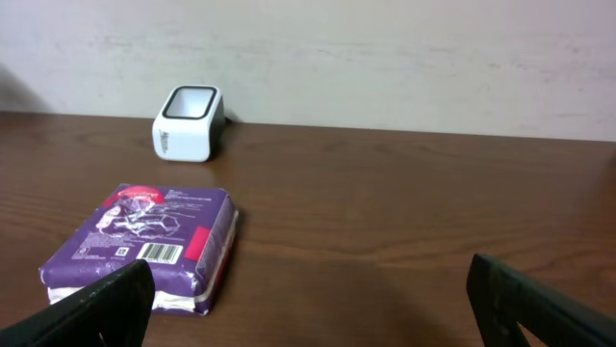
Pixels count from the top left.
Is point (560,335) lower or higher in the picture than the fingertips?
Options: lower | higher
lower
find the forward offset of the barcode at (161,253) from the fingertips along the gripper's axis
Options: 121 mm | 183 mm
121 mm
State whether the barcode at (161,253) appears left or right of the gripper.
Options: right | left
left
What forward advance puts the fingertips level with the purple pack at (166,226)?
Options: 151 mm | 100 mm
151 mm
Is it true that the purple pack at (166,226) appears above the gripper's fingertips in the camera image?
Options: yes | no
yes
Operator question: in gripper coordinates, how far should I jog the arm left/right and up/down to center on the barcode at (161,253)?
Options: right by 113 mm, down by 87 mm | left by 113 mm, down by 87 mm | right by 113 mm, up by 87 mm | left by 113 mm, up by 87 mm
left by 113 mm, down by 87 mm
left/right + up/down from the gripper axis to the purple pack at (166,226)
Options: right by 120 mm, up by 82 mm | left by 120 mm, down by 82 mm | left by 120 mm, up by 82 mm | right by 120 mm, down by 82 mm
left by 120 mm, down by 82 mm
